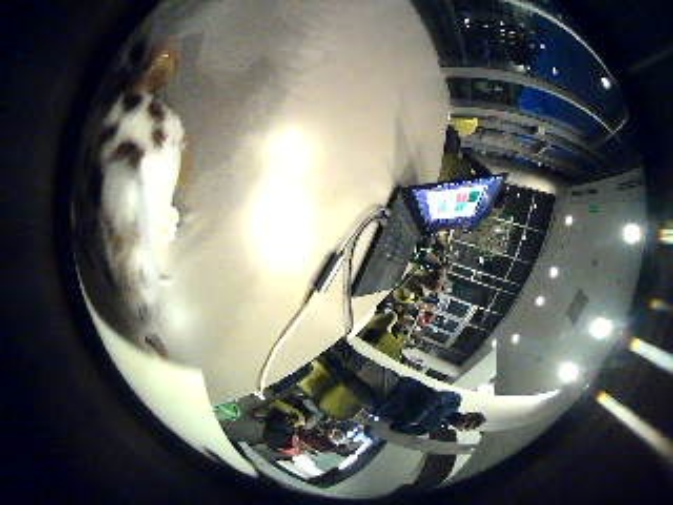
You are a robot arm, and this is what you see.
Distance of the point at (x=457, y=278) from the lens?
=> approx. 191.0 inches
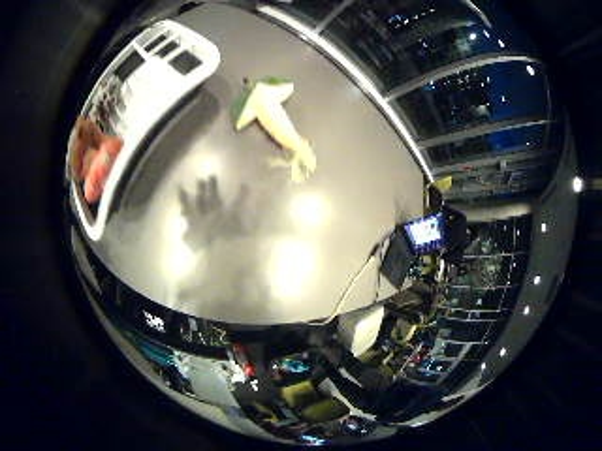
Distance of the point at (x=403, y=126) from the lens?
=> approx. 74.6 inches
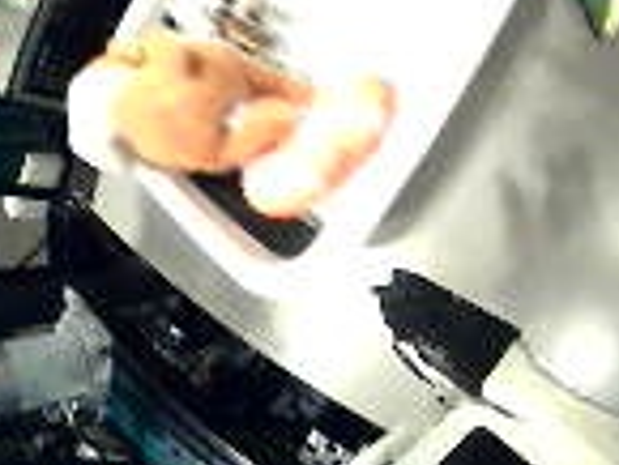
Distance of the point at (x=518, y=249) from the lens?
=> approx. 9.7 inches
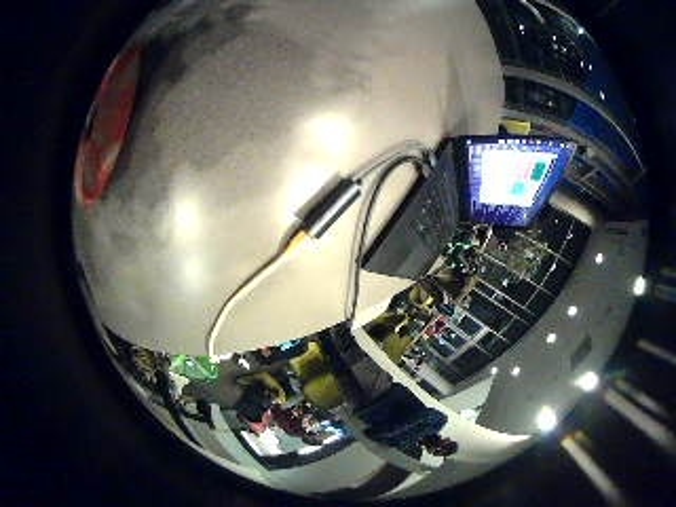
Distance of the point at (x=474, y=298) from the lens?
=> approx. 176.0 inches
